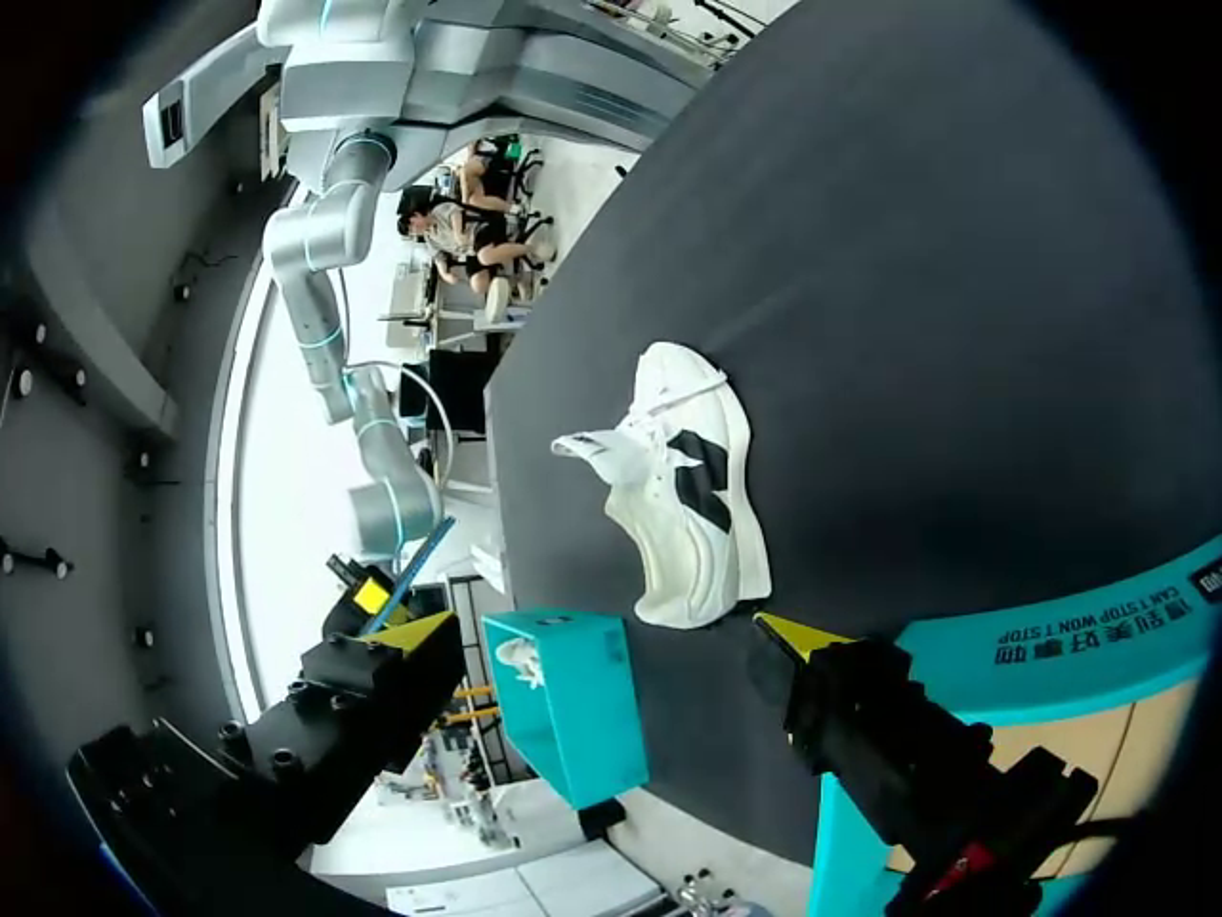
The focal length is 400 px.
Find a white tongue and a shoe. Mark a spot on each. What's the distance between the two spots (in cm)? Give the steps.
White tongue: pixel (613, 453), depth ≈ 32.3 cm
Shoe: pixel (673, 463), depth ≈ 35.0 cm
Difference across the image ≈ 5.3 cm
Depth difference = 35.0 - 32.3 = 2.7 cm
Distance = √(difference across the image² + depth difference²) = √(5.3² + 2.7²) = 5.9 cm
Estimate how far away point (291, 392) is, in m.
2.658
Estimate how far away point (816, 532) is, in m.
0.308
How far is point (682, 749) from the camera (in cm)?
45.0
